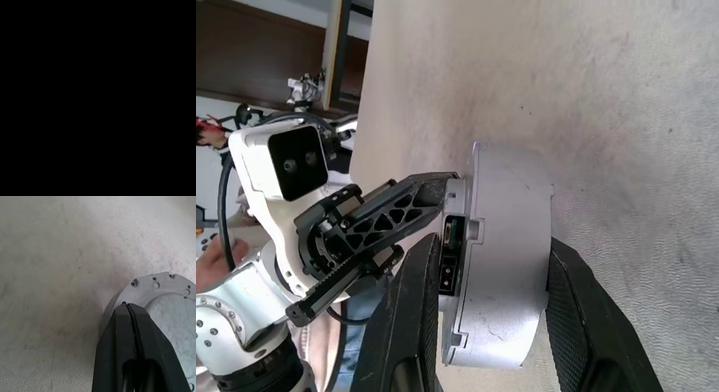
Prompt: Q: distance between pixel x=166, y=315 and the lid located at x=174, y=319 (cm)?
Response: 0.7 cm

Prompt: Measure the straight-line distance from pixel x=134, y=214 to pixel x=185, y=301.
A) 15.6 cm
B) 26.0 cm
C) 43.4 cm
Response: A

Prompt: What's the distance from my viewpoint to the lid located at x=174, y=319?
A) 11.6 cm
B) 5.4 cm
Response: A

Prompt: How far from the camera would you say pixel x=134, y=214 is?
A) 43.4 cm
B) 11.6 cm
C) 84.1 cm
D) 22.4 cm
Response: D

Prompt: Can you tell how far pixel x=4, y=319 is from the camera?
A) 9.4 cm
B) 6.4 cm
Response: A

